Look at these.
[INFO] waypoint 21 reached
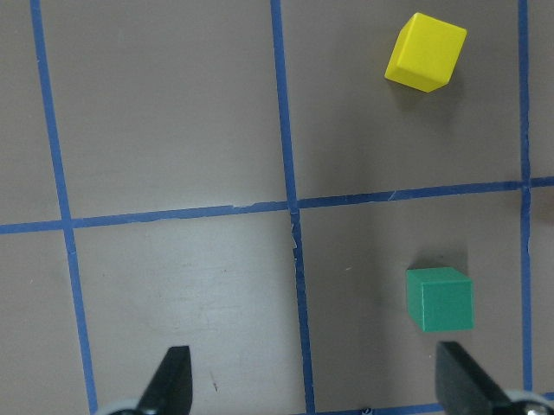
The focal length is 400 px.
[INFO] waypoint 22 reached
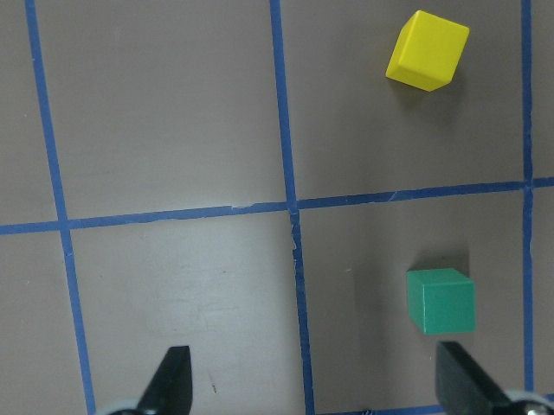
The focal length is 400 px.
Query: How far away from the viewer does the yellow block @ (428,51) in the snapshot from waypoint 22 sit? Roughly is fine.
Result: Roughly 14 inches
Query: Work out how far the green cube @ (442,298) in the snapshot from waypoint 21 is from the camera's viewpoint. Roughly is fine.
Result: Roughly 15 inches
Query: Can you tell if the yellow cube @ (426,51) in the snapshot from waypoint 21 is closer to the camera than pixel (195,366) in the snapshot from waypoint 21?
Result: Yes
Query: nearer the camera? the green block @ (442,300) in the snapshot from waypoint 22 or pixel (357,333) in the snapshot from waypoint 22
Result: The green block @ (442,300) in the snapshot from waypoint 22
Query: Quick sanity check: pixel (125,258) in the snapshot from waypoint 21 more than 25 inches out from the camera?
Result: No
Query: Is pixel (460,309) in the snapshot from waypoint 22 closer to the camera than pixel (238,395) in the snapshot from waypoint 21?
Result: Yes
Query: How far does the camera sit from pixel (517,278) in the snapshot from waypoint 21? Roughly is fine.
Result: Roughly 17 inches
